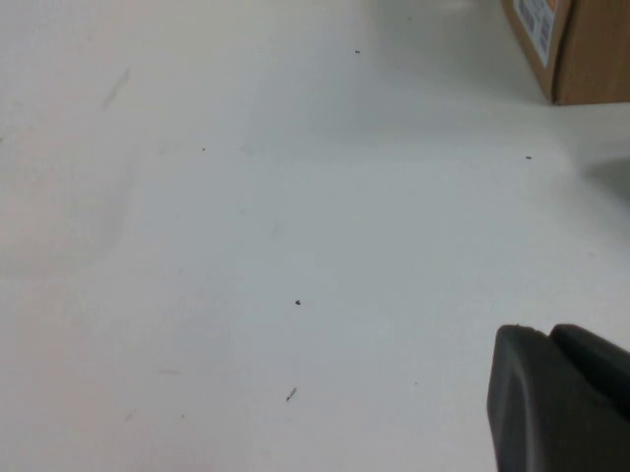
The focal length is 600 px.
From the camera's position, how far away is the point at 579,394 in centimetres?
6.7

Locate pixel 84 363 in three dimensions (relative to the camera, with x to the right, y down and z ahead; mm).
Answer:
(-100, 51, 266)

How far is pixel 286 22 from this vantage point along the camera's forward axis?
50.2 cm

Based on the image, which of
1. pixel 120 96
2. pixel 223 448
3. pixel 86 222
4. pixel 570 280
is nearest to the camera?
pixel 223 448

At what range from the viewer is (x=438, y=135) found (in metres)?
0.370

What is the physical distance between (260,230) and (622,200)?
19.0 cm

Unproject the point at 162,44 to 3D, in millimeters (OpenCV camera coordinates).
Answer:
(-120, -166, 487)

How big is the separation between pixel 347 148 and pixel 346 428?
0.617ft

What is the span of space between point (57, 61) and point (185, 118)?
0.488 feet

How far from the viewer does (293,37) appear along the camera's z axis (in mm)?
480

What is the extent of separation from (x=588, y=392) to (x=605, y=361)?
0.071 feet

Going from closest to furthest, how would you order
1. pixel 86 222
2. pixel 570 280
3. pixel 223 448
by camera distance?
1. pixel 223 448
2. pixel 570 280
3. pixel 86 222

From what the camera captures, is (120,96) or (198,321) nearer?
(198,321)

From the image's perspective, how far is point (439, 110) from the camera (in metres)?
0.390

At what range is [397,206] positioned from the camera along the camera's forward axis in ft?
1.068

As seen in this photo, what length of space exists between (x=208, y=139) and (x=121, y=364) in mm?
173

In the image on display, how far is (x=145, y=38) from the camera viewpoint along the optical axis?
0.498 meters

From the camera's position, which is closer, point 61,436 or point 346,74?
point 61,436

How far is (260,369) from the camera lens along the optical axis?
0.256 m

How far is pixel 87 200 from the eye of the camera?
34.8 centimetres

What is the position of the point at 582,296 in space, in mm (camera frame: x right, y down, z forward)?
(121, 21, 270)

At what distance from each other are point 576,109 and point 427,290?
182 mm

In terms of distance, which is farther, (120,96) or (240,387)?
(120,96)
